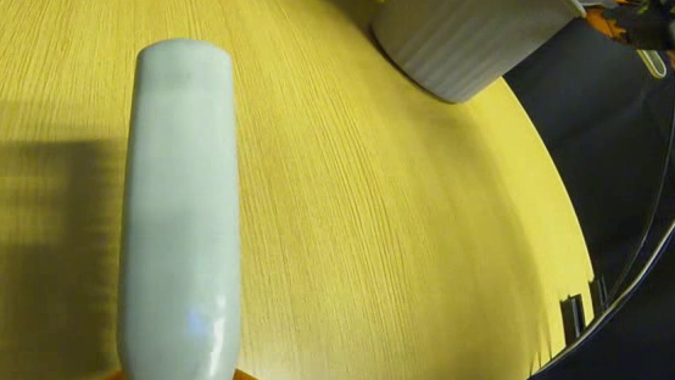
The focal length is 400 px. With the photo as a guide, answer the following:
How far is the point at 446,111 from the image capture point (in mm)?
496

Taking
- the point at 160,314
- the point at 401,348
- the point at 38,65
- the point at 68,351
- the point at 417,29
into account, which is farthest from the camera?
the point at 417,29

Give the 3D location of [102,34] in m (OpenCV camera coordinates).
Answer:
(-0.179, -0.151, 0.255)

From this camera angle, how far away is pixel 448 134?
1.532 feet

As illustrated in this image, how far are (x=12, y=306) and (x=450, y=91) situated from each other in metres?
0.52

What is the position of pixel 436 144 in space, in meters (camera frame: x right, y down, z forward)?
(0.118, -0.057, 0.439)

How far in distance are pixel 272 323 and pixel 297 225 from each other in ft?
0.26

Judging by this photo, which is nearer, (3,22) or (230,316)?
(230,316)

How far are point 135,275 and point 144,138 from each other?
47 millimetres

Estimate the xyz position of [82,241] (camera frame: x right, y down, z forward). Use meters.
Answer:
(-0.140, 0.034, 0.181)

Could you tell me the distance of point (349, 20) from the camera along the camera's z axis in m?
0.48

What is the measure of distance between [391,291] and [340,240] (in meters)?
0.07

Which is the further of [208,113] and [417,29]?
[417,29]

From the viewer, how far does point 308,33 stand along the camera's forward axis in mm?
411

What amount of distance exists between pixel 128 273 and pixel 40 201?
0.466 ft

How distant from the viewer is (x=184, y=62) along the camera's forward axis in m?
0.12

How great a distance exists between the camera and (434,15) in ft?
1.37

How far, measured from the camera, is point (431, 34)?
43.3 cm

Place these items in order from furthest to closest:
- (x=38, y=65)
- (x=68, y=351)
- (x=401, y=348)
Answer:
(x=401, y=348)
(x=38, y=65)
(x=68, y=351)

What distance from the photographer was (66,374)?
5.69 inches

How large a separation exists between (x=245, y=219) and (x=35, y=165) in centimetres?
14.4

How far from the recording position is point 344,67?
411 mm

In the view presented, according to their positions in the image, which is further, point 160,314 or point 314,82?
point 314,82
